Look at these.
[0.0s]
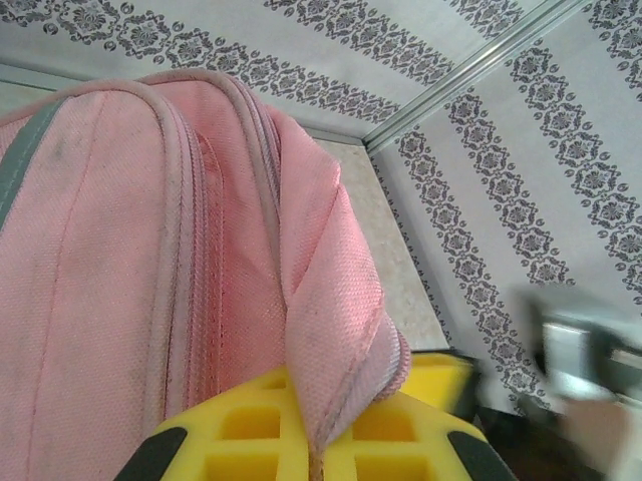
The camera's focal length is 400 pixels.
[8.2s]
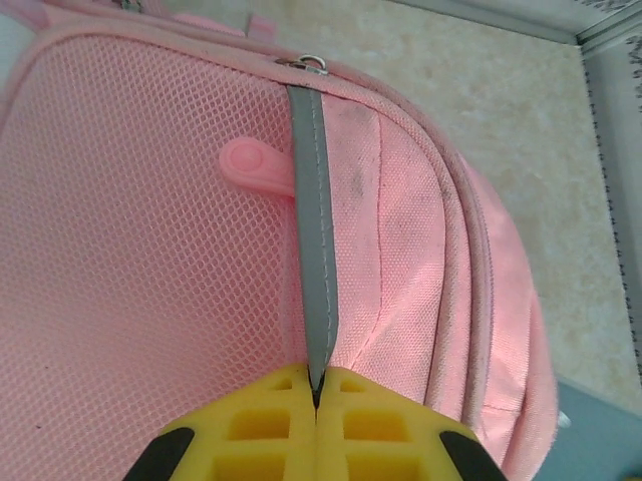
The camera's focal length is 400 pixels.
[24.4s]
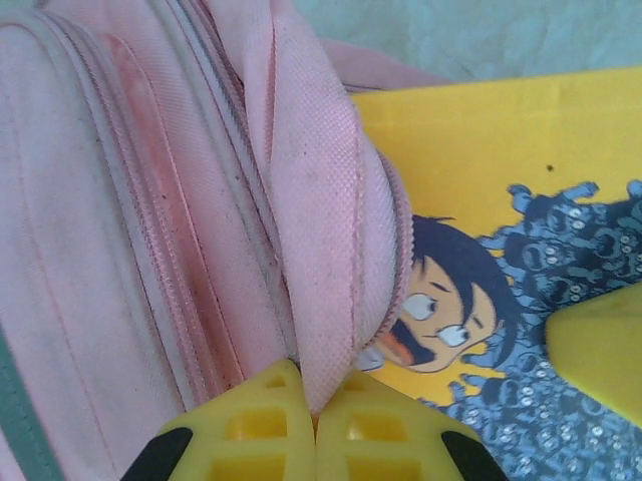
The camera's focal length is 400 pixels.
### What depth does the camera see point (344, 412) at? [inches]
2.8 inches

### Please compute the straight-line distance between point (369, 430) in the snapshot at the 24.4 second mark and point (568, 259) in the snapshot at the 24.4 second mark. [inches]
2.5 inches

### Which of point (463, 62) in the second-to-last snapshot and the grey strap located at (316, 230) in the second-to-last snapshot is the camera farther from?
point (463, 62) in the second-to-last snapshot

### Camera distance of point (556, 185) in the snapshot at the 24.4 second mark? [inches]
3.7 inches

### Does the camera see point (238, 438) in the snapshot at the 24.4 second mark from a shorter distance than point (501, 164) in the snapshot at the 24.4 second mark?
yes

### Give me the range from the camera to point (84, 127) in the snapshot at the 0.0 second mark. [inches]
6.1 inches

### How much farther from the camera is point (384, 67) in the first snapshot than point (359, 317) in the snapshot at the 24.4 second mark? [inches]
24.7 inches

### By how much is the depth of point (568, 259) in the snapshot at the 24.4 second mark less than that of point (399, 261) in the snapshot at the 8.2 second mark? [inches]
1.2 inches

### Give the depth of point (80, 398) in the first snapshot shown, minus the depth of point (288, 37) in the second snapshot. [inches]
-10.9 inches

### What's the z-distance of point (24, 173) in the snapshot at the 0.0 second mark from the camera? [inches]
5.8 inches

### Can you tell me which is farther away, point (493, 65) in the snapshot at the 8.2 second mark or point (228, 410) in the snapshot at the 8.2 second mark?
point (493, 65) in the snapshot at the 8.2 second mark

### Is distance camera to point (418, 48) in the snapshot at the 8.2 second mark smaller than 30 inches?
yes

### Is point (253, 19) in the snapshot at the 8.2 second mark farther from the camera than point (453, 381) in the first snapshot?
yes

